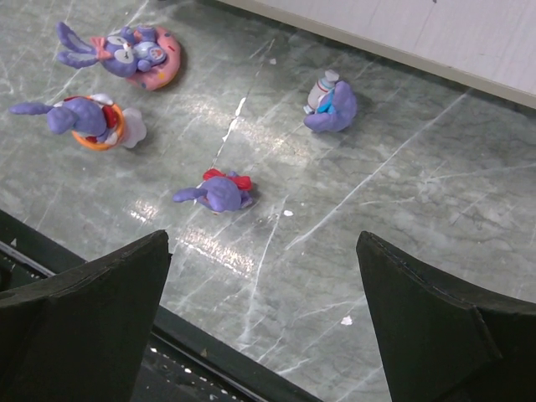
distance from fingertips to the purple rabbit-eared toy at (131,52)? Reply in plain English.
Roughly 23.8 centimetres.
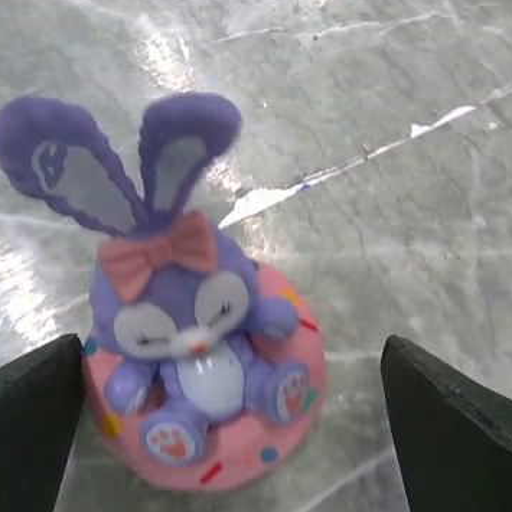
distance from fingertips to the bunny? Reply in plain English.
Roughly 4.1 centimetres.
